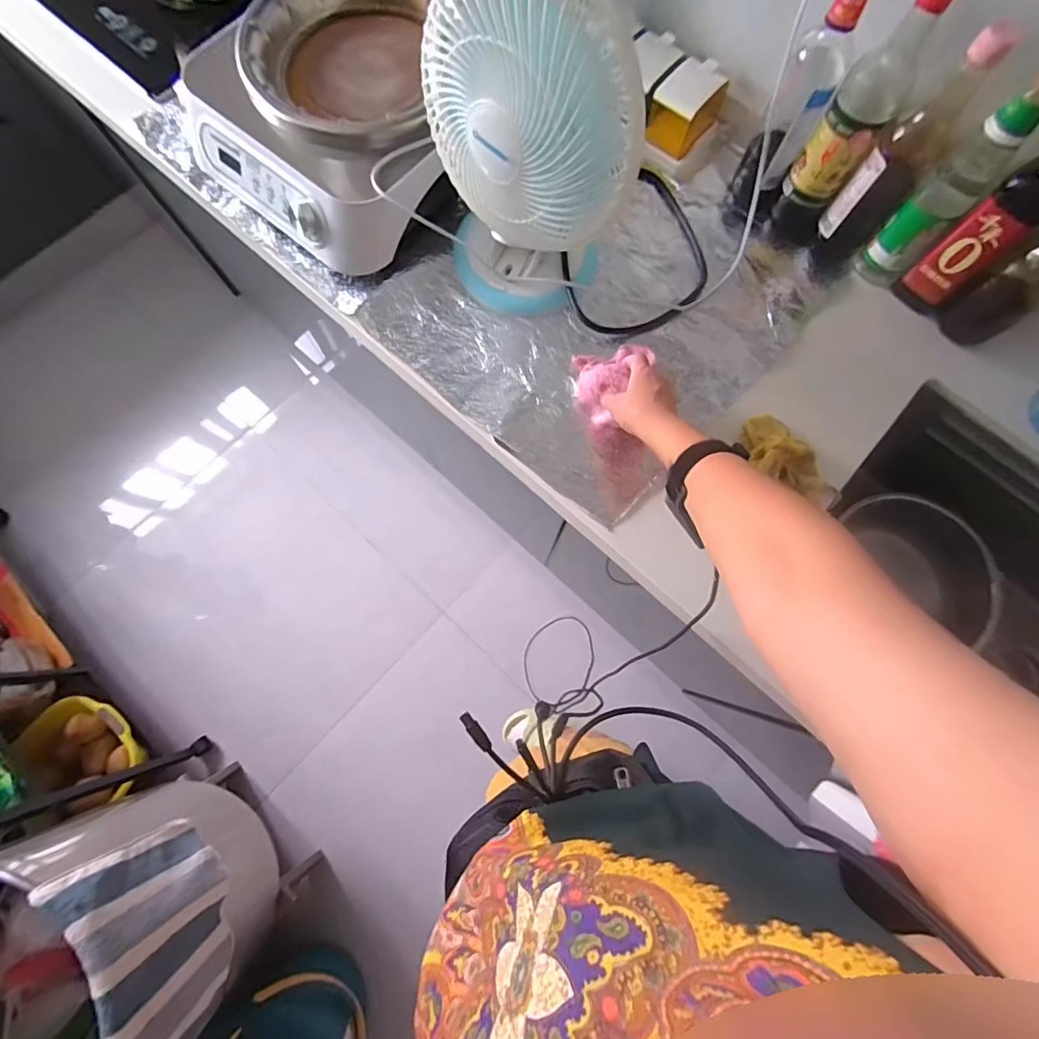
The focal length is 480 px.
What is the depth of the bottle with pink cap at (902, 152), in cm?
57.0
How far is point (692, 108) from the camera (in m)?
0.63
